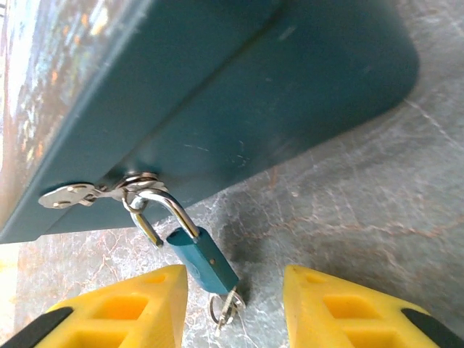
* **fingertip-to-metal hasp at (72, 194) displacement:** left: 4.8 cm, then up: 3.0 cm, then forward: 0.3 cm
* **fingertip-to-teal padlock at (203, 259) displacement:** left: 1.2 cm, then up: 0.0 cm, then forward: 0.8 cm
* **fingertip-to-key at (228, 309) displacement:** left: 0.3 cm, then down: 3.1 cm, then forward: 1.2 cm
